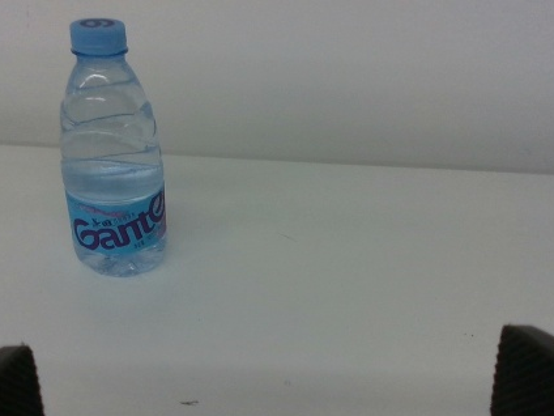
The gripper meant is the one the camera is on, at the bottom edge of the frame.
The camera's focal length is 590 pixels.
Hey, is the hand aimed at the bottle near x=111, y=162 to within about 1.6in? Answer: No.
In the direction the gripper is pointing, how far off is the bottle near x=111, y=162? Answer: Around 26.0cm.
